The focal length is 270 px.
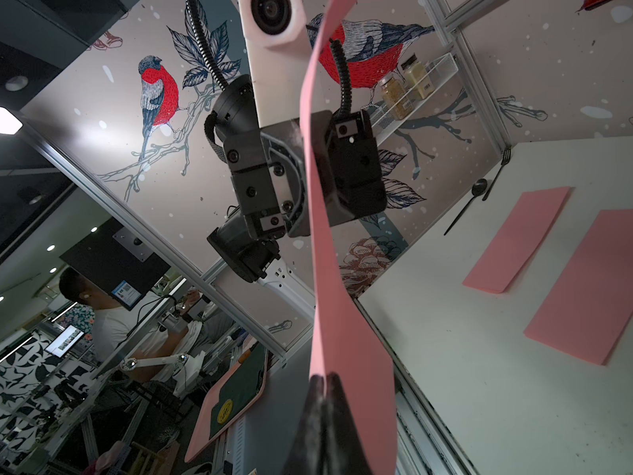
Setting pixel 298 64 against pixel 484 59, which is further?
pixel 484 59

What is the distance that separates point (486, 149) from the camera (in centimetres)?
92.7

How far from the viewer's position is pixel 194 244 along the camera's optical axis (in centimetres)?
80.8

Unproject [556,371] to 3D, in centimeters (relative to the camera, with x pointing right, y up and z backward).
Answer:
(36.4, -19.0, -39.9)

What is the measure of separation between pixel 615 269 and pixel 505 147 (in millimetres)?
601

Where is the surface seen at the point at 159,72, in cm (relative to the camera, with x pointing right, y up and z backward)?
(-40.7, 40.0, -69.6)

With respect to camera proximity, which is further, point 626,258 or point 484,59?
point 484,59

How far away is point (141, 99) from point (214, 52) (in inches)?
8.71

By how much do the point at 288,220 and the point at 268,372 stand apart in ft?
2.862

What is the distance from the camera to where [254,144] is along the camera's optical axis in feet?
0.552

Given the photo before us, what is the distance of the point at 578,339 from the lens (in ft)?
1.327

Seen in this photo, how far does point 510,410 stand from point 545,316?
0.166 metres

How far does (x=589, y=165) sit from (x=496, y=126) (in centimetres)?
34.0

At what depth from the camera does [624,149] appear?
0.573m

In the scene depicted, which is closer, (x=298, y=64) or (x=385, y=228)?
(x=298, y=64)

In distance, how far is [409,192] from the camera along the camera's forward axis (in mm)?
915

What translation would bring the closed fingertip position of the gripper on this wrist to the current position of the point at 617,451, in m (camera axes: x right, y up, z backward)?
(0.355, -0.187, -0.215)

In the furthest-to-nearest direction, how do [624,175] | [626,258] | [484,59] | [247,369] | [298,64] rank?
[247,369]
[484,59]
[624,175]
[626,258]
[298,64]

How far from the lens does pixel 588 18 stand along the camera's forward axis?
0.542 meters

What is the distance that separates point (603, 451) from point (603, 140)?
652mm

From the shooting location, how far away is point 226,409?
90.9 cm

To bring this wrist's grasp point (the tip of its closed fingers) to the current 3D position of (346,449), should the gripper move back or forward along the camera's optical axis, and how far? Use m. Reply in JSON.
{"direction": "back", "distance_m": 0.027}

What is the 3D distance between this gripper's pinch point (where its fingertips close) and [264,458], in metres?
0.748

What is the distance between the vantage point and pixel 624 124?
603 mm

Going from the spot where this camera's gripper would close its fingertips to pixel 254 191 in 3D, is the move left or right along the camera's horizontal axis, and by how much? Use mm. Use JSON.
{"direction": "left", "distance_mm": 44}

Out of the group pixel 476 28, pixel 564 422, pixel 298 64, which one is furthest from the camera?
pixel 476 28

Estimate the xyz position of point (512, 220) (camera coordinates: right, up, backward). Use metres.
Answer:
(0.486, 0.040, -0.648)
